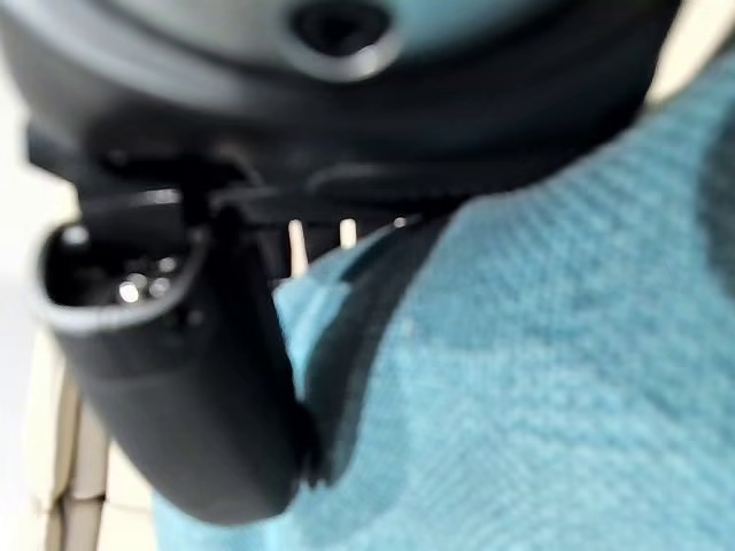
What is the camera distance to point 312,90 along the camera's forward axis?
46mm

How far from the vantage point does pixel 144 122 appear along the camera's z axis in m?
0.047

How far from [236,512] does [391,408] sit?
45 millimetres

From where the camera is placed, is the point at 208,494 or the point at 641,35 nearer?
the point at 641,35

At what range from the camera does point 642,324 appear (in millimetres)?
44

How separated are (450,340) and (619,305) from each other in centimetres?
2.6

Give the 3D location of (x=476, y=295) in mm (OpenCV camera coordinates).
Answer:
(19, 1, 60)

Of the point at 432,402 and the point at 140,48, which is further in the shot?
the point at 432,402

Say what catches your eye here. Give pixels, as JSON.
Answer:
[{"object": "blue cushion", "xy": [552, 380]}]

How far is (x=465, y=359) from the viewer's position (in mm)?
61

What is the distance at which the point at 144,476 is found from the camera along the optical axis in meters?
0.073

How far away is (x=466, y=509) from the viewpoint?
63mm

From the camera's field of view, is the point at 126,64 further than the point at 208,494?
No

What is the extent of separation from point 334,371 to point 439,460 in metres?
0.029

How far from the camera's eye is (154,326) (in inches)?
2.14

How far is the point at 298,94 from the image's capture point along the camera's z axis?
0.150ft

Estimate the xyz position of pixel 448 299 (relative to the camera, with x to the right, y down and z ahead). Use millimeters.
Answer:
(15, 2, 64)

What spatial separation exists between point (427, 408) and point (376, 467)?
0.021 meters
